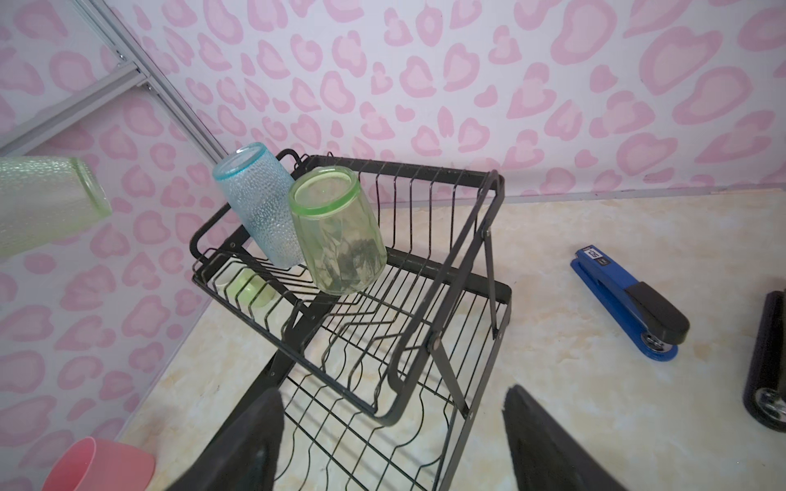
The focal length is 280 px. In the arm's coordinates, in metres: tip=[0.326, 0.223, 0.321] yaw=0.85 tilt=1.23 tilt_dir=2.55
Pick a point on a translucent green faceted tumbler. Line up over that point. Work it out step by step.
Translucent green faceted tumbler: pixel (339, 237)
Where the gripper would land: (479, 481)
Error right in the picture: about -0.059 m
Error up in the picture: about 0.135 m
Picture right, in the arm's axes = (cos(yaw), sin(yaw)) = (cos(0.85), sin(0.85)) = (0.660, 0.751)
Picture up, in the arm's axes = (-sin(yaw), cos(yaw)) = (-0.751, 0.660)
Move = error right * picture right + error up * picture up = -0.059 * (0.660, 0.751) + 0.135 * (-0.751, 0.660) = (-0.140, 0.045) m
New position = tip + move = (0.326, 0.223) + (-0.140, 0.045) = (0.186, 0.268) m
Length of the move = sqrt((-0.140)^2 + 0.045^2) = 0.147 m
Lined up to begin with (within 0.02 m)? 0.147 >= 0.02, so no
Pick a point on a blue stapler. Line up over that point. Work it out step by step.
Blue stapler: pixel (651, 319)
Where the gripper would land: (479, 481)
Error right in the picture: about 0.221 m
Error up in the picture: about 0.124 m
Picture right, in the arm's axes = (cos(yaw), sin(yaw)) = (cos(0.85), sin(0.85)) = (0.660, 0.751)
Picture up, in the arm's axes = (-sin(yaw), cos(yaw)) = (-0.751, 0.660)
Move = error right * picture right + error up * picture up = 0.221 * (0.660, 0.751) + 0.124 * (-0.751, 0.660) = (0.053, 0.248) m
New position = tip + move = (0.326, 0.223) + (0.053, 0.248) = (0.379, 0.471) m
Length of the move = sqrt(0.053^2 + 0.248^2) = 0.254 m
Lined up to begin with (within 0.02 m)? 0.254 >= 0.02, so no
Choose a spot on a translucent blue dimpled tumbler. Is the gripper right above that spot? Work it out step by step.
Translucent blue dimpled tumbler: pixel (255, 181)
Where the gripper would land: (479, 481)
Error right in the picture: about -0.139 m
Error up in the picture: about 0.197 m
Picture right, in the arm's axes = (cos(yaw), sin(yaw)) = (cos(0.85), sin(0.85)) = (0.660, 0.751)
Picture up, in the arm's axes = (-sin(yaw), cos(yaw)) = (-0.751, 0.660)
Move = error right * picture right + error up * picture up = -0.139 * (0.660, 0.751) + 0.197 * (-0.751, 0.660) = (-0.240, 0.026) m
New position = tip + move = (0.326, 0.223) + (-0.240, 0.026) = (0.086, 0.249) m
Length of the move = sqrt((-0.240)^2 + 0.026^2) = 0.241 m
Lined up (within 0.02 m)? 0.241 >= 0.02, so no
